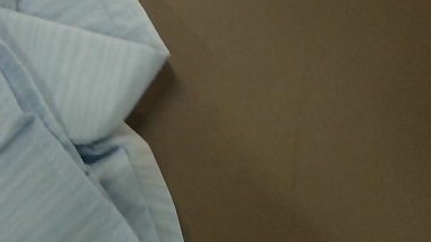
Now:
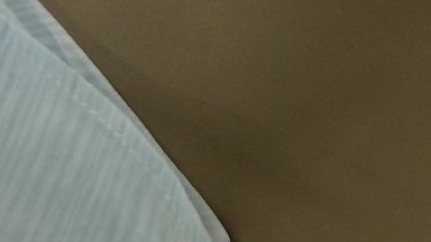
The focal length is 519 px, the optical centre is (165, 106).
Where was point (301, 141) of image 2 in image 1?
out of view
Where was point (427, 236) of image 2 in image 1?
out of view
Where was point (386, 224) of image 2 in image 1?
out of view
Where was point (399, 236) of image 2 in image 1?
out of view
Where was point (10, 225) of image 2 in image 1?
out of view
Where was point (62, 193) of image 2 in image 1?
out of view
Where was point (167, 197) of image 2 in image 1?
out of view
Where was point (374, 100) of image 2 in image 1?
out of view
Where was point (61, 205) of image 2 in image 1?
out of view
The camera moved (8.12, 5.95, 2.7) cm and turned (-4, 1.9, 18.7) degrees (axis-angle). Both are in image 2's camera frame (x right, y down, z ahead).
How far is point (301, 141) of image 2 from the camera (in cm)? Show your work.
Match in image 1: out of view, so can't triangulate
Estimated depth ≈ 17.2 cm
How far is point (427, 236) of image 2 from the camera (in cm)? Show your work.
Match in image 1: out of view, so can't triangulate
Estimated depth ≈ 16.8 cm
